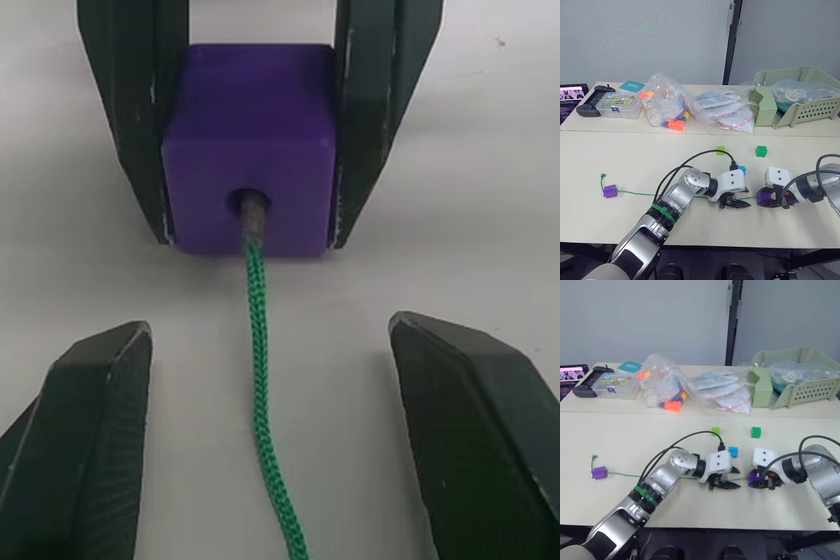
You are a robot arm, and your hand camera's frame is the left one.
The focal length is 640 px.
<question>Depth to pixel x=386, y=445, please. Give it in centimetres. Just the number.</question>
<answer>10.0</answer>
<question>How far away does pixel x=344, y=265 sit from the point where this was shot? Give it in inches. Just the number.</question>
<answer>4.7</answer>
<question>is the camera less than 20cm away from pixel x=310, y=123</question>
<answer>yep</answer>
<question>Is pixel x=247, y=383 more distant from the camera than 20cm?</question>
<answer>nope</answer>
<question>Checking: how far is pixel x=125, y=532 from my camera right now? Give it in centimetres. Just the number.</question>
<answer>7.4</answer>
